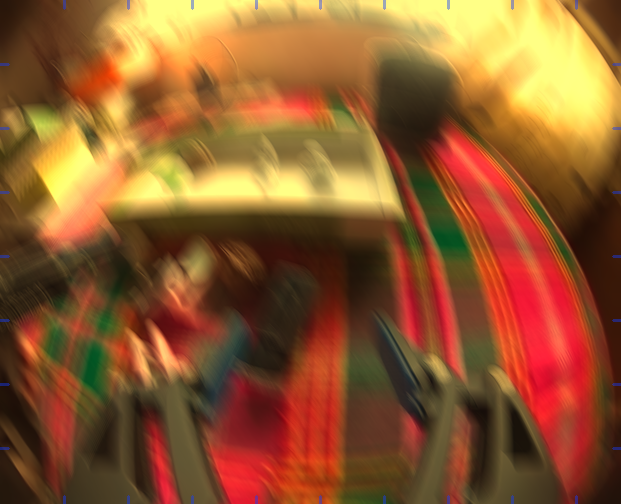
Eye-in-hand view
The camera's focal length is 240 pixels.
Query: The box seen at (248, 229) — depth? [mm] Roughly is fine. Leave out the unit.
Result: 160
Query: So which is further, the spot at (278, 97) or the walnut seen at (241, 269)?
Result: spot at (278, 97)
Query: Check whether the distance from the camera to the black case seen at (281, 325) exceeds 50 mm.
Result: yep
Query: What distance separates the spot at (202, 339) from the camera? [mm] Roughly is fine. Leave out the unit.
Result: 128
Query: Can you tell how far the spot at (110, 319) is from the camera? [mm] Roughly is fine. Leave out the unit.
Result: 131
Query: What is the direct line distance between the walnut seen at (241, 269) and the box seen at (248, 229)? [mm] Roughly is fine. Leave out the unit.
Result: 39
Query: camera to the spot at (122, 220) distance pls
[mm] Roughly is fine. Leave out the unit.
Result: 158
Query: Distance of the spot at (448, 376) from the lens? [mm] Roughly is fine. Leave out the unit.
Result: 65
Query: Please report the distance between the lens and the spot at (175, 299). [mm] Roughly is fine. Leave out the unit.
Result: 122
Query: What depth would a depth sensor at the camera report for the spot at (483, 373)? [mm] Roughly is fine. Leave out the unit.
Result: 109
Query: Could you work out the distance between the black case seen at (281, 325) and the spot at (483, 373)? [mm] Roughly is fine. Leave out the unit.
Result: 131
